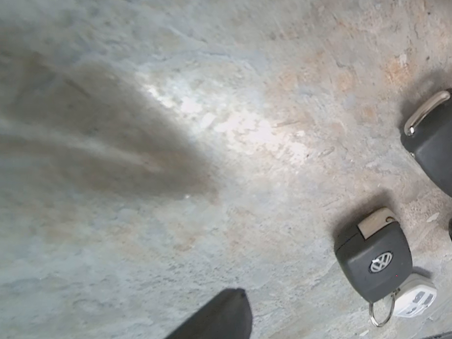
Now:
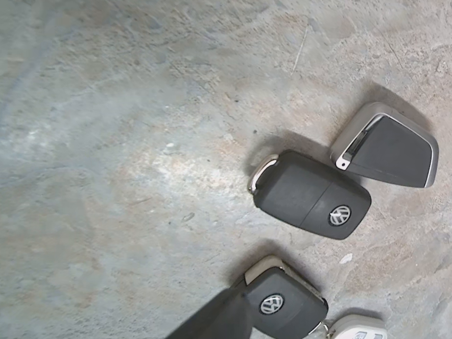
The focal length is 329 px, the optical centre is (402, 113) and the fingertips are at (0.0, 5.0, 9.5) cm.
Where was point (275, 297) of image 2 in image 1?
[386, 255]
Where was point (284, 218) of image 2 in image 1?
[427, 168]
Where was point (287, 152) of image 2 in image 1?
out of view
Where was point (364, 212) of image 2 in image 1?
out of view
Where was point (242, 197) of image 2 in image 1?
[384, 136]
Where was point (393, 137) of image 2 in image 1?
out of view
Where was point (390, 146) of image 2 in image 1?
out of view
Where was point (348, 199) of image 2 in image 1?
out of view
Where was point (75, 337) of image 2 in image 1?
[161, 285]
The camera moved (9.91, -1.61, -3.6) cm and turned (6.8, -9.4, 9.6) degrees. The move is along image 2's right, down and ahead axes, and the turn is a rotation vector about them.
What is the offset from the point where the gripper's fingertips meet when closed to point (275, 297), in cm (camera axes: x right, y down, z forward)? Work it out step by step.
Match in image 1: (386, 255)
Lens distortion: small
With the camera's turn undone = (386, 255) rotated by (-6.8, 9.4, -9.6) degrees = (470, 302)
Parallax in x = 470 - 275 = 195 px
Pixels from centre = 470 - 402 = 68 px
Depth = (focal length * move right - pixels from centre * move ahead) / parallax = (329 * 9.91 - 68 * (-3.6)) / 195 = (3260.39 - (-244.8)) / 195 = 3505.19 / 195 = 18.0 cm
Right of the camera: about -6.9 cm
Down from the camera: about 9.4 cm
Offset = (right, down, depth) - fingertips = (-6.9, 9.4, 18.0) - (0.0, 5.0, 9.5) = (-6.9, 4.4, 8.5) cm
Would the fingertips close on that exact spot? no
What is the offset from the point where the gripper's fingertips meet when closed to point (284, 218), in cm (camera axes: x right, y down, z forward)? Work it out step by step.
Match in image 1: (427, 168)
Lens distortion: small
With the camera's turn undone = (427, 168) rotated by (-6.8, 9.4, -9.6) degrees = (497, 201)
Parallax in x = 497 - 284 = 213 px
Pixels from centre = 497 - 402 = 95 px
Depth = (focal length * move right - pixels from centre * move ahead) / parallax = (329 * 9.91 - 95 * (-3.6)) / 213 = (3260.39 - (-342)) / 213 = 3602.39 / 213 = 16.9 cm
Right of the camera: about -6.1 cm
Down from the camera: about 5.0 cm
Offset = (right, down, depth) - fingertips = (-6.1, 5.0, 16.9) - (0.0, 5.0, 9.5) = (-6.1, 0.0, 7.4) cm
Would the fingertips close on that exact spot? no
